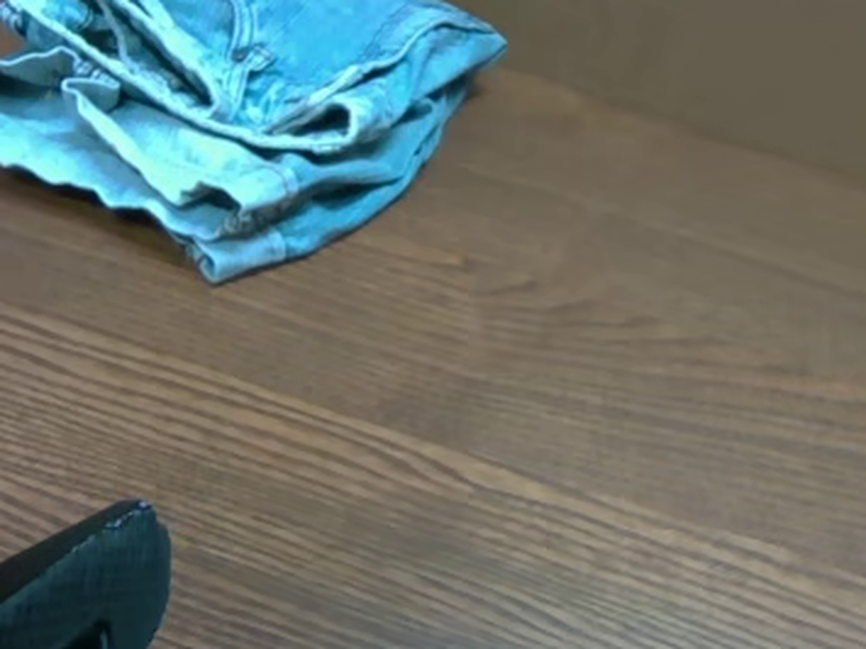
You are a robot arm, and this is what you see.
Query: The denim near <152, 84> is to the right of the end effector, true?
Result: No
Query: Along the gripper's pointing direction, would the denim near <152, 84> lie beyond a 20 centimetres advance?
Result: Yes
